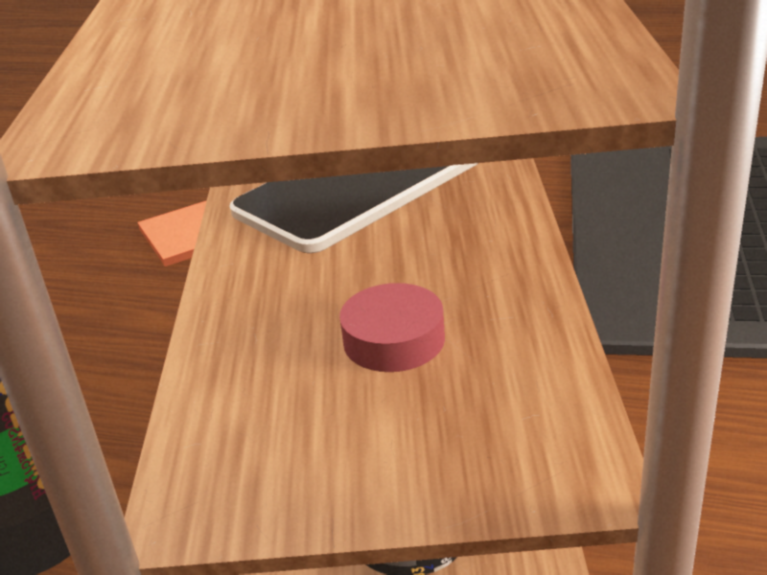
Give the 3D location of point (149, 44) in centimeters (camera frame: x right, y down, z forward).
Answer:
(-8.0, -8.3, 32.3)

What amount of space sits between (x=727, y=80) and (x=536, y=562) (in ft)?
1.102

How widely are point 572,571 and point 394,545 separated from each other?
7.90 inches

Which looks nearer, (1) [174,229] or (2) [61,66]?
(2) [61,66]

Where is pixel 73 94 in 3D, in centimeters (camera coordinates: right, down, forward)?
(-9.5, -5.9, 29.0)

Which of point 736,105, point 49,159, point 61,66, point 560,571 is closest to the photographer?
point 736,105

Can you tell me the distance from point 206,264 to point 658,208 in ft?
1.421

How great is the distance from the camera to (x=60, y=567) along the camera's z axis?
0.532 meters

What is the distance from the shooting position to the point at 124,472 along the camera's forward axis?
59.2cm

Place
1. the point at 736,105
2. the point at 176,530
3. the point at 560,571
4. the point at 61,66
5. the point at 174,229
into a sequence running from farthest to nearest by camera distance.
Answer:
the point at 174,229
the point at 560,571
the point at 176,530
the point at 61,66
the point at 736,105

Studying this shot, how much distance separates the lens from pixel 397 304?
417 mm

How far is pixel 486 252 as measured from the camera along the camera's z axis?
0.475 metres

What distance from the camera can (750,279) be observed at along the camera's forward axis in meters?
0.686

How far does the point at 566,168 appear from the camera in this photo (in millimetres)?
878

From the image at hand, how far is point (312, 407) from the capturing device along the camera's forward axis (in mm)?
388

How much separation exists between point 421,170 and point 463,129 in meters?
0.294

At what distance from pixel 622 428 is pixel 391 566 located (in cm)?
17.7

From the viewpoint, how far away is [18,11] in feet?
4.782

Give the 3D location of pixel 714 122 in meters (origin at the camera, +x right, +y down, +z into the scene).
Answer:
(0.080, -0.040, 0.230)

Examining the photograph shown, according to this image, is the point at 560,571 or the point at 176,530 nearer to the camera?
the point at 176,530

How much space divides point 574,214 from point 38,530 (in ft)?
1.564

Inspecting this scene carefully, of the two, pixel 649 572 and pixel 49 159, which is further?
pixel 649 572

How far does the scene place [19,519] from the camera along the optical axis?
19.98 inches
